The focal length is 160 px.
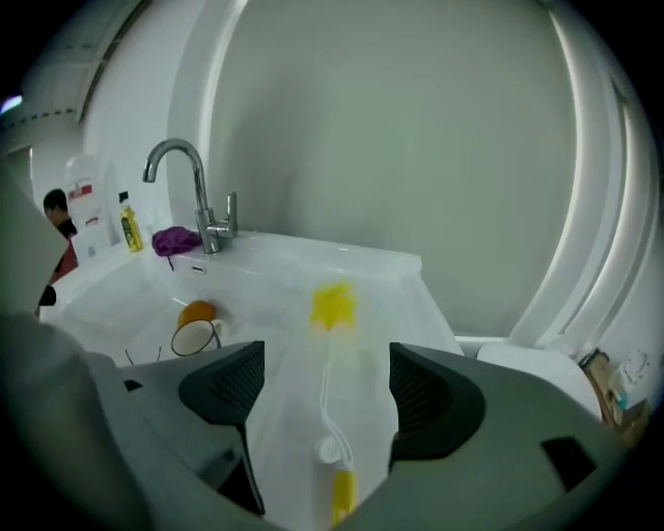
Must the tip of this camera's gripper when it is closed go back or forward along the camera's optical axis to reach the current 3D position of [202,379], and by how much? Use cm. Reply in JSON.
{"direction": "back", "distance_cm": 6.8}

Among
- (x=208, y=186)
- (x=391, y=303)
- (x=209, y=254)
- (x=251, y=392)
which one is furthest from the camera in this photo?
(x=208, y=186)

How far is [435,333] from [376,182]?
0.389m

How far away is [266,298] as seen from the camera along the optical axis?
311 mm

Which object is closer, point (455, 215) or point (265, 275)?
point (265, 275)

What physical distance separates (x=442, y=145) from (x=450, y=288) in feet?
1.544

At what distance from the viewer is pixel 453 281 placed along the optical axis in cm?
47.8

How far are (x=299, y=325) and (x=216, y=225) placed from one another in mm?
292

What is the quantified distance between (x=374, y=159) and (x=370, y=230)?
8.00 inches

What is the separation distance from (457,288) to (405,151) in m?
0.495

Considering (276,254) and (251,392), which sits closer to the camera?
(251,392)

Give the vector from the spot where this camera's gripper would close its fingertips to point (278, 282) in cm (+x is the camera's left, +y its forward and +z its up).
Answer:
(9.5, 19.4, 2.1)

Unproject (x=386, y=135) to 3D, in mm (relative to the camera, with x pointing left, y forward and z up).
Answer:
(-150, 335, 351)

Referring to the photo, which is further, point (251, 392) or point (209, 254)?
point (209, 254)

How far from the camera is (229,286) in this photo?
31.5 cm

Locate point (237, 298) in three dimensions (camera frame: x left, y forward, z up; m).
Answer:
(0.210, 0.320, -0.072)

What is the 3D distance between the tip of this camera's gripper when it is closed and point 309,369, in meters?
0.173

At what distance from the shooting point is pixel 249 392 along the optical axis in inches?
2.53

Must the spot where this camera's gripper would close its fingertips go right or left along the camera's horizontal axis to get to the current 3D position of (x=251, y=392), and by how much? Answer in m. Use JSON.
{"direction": "left", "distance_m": 0.036}

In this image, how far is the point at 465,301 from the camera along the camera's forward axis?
0.502 meters

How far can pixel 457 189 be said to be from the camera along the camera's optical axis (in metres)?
0.358

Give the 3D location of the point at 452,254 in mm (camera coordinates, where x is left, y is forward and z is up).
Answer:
(-403, 441, 39)

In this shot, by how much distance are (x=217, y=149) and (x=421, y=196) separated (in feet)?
2.237

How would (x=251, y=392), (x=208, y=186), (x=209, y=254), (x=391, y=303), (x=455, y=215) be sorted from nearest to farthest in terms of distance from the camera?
(x=251, y=392) < (x=391, y=303) < (x=209, y=254) < (x=455, y=215) < (x=208, y=186)

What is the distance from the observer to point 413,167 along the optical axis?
36.0 centimetres

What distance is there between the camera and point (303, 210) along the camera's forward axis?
0.458m

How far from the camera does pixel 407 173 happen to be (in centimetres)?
37.0
